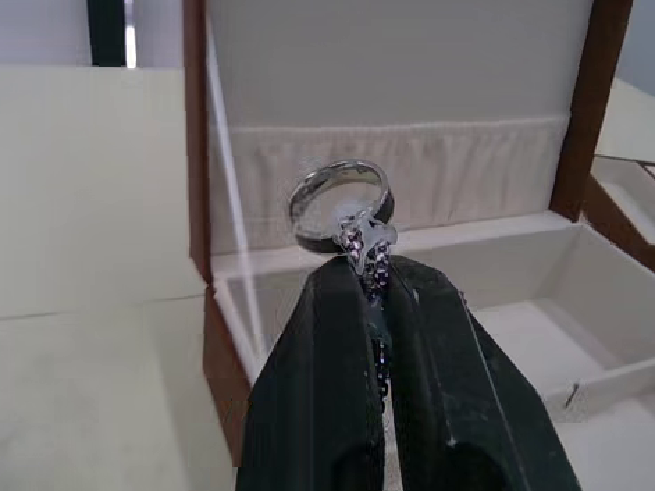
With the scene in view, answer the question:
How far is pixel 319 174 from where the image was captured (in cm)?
11.6

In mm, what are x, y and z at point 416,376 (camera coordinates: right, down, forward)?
(11, 16, 70)

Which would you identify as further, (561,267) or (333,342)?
(561,267)

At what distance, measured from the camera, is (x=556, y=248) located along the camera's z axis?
1.079 ft

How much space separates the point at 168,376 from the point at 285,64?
0.506 feet

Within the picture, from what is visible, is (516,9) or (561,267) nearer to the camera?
(516,9)

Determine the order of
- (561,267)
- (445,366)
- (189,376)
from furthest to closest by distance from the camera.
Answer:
(561,267), (189,376), (445,366)

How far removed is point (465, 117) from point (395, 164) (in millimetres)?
48

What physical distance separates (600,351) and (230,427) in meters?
0.209

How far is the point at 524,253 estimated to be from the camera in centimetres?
32.1

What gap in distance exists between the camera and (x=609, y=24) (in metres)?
0.287

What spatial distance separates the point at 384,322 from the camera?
0.088m

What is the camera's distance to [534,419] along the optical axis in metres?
0.064

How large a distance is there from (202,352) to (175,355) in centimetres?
1.3

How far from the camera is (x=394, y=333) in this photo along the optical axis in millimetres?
83

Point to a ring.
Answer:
[341, 199]

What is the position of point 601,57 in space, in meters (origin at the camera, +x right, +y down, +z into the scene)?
(0.150, -0.103, 0.295)

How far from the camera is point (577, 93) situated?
0.313m
